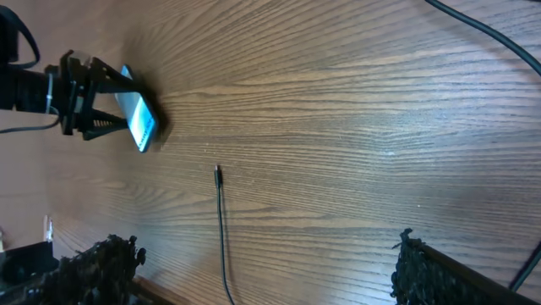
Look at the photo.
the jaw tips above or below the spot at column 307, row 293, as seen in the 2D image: above
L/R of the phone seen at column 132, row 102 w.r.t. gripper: left
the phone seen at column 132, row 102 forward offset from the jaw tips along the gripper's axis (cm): 38
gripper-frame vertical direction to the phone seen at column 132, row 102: down
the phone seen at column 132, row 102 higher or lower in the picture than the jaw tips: higher
